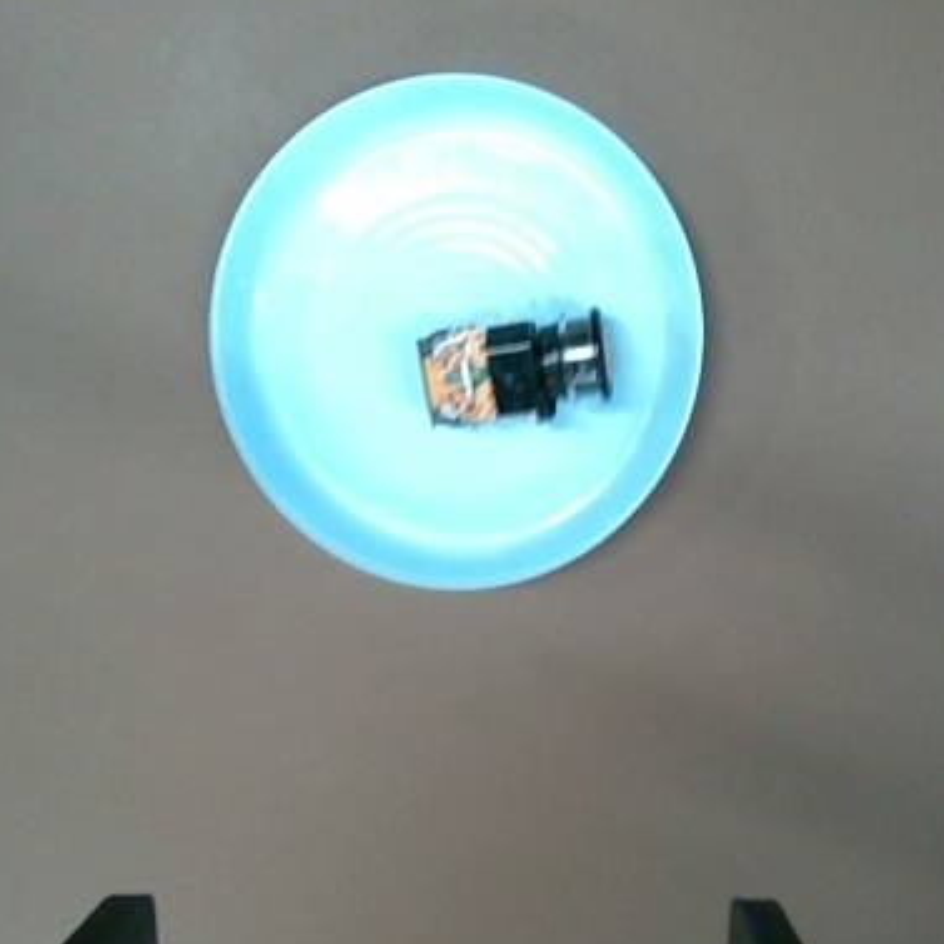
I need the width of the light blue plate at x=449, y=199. Around 0.184m
